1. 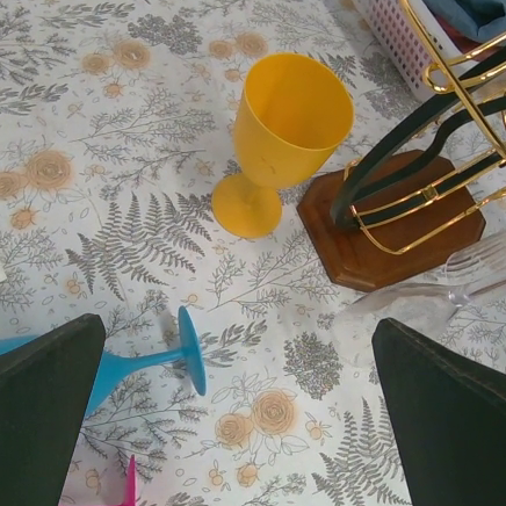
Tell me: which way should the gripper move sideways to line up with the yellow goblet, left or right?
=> right
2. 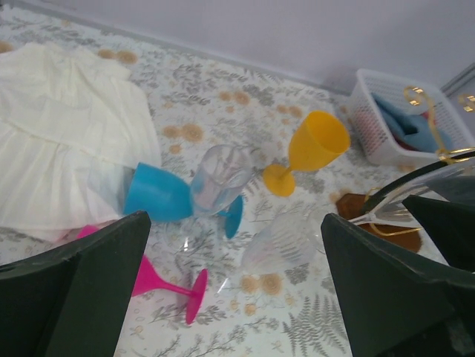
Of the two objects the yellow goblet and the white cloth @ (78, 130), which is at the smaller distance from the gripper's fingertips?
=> yellow goblet
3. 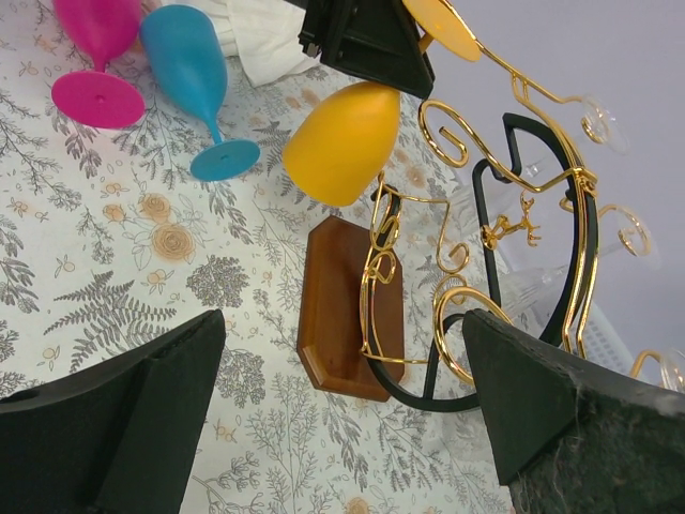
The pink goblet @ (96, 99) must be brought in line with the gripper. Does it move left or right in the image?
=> right
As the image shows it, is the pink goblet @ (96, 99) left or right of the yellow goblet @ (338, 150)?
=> left
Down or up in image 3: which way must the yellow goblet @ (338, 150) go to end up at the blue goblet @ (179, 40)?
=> up
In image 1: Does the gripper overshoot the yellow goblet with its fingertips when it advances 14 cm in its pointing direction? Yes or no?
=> No
